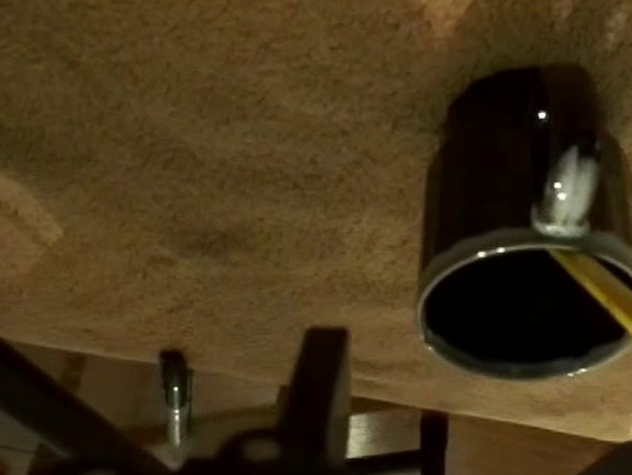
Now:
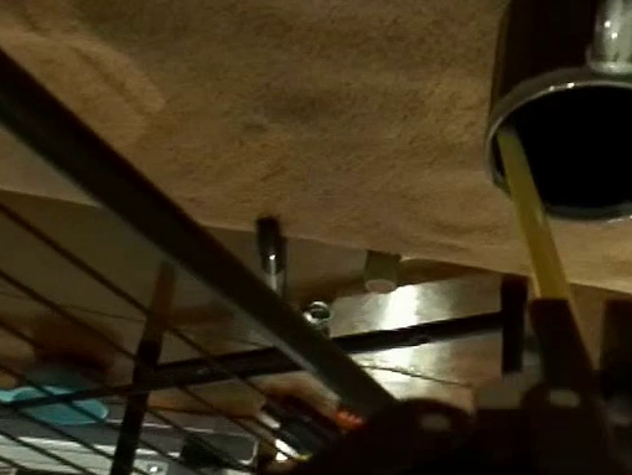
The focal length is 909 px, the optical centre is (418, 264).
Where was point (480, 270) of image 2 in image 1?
[398, 406]
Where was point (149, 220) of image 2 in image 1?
[21, 397]
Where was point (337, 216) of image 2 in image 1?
[249, 350]
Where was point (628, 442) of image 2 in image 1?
on the gripper
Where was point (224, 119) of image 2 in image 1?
[128, 251]
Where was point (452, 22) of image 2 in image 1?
[375, 163]
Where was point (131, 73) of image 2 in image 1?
[26, 202]
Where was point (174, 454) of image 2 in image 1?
out of view
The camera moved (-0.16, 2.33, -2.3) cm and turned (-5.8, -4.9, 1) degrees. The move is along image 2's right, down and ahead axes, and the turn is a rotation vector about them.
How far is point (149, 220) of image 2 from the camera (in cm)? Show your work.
In image 1: (21, 397)
Lens distortion: small
Corrected for the turn = (21, 397) rotated by (5.8, 4.9, -1) degrees = (115, 307)
Parallax in y = 307 - 220 = 87 px
Pixels from centre = 307 - 264 = 43 px
Depth = (focal length * move down - pixels from centre * move ahead) / parallax = (909 * 2.33 - 43 * (-2.3)) / 87 = (2117.97 - (-98.9)) / 87 = 2216.87 / 87 = 25.5 cm
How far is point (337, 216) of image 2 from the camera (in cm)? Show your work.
In image 1: (249, 350)
Lens distortion: small
Corrected for the turn = (249, 350) rotated by (5.8, 4.9, -1) degrees = (330, 259)
Parallax in y = 259 - 216 = 43 px
Pixels from centre = 259 - 264 = -5 px
Depth = (focal length * move down - pixels from centre * move ahead) / parallax = (909 * 2.33 - (-5) * (-2.3)) / 43 = (2117.97 - 11.5) / 43 = 2106.47 / 43 = 49.0 cm
